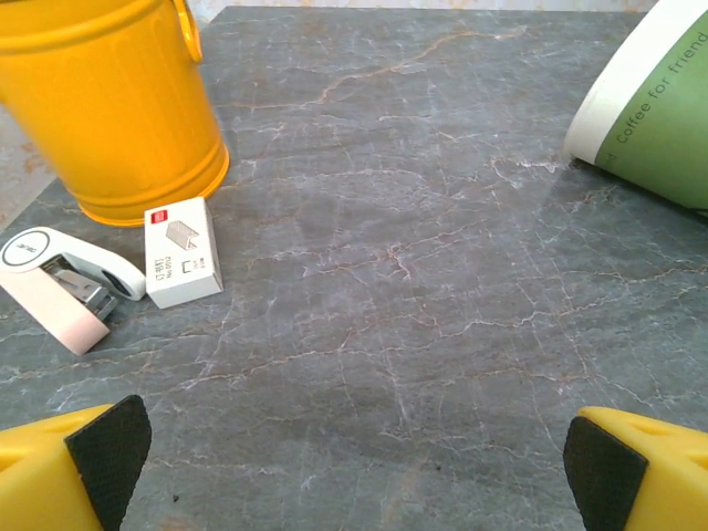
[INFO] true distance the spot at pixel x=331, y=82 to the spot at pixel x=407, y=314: 209 millimetres
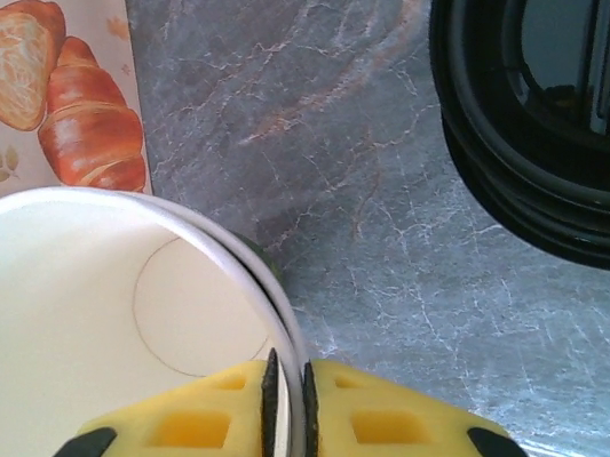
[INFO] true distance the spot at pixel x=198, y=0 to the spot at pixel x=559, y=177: 189 millimetres
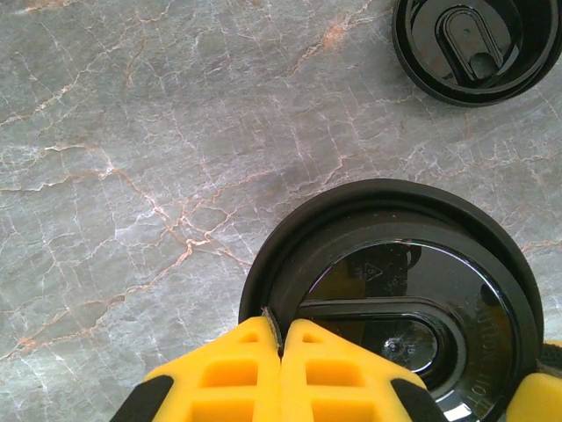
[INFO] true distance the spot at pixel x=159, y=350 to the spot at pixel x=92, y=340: 43 millimetres
